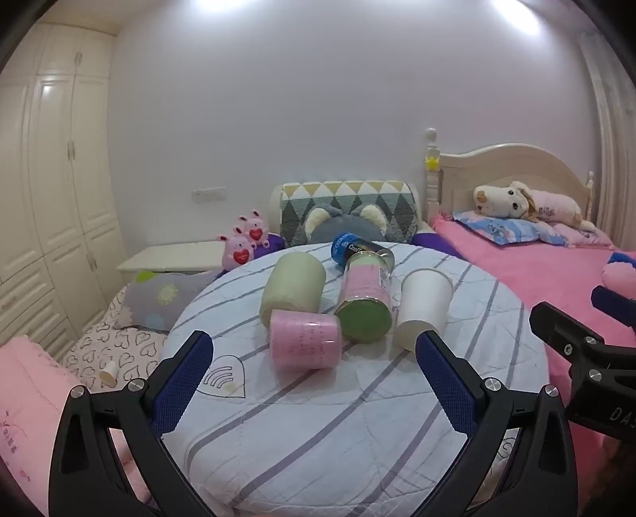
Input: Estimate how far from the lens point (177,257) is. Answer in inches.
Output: roughly 50.8 in
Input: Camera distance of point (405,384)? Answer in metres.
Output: roughly 0.207 m
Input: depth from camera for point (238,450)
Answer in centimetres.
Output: roughly 14.9 cm
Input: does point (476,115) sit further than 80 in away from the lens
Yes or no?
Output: no
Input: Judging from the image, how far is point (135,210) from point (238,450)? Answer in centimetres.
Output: roughly 188.8 cm
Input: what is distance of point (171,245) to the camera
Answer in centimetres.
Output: roughly 151.2 cm
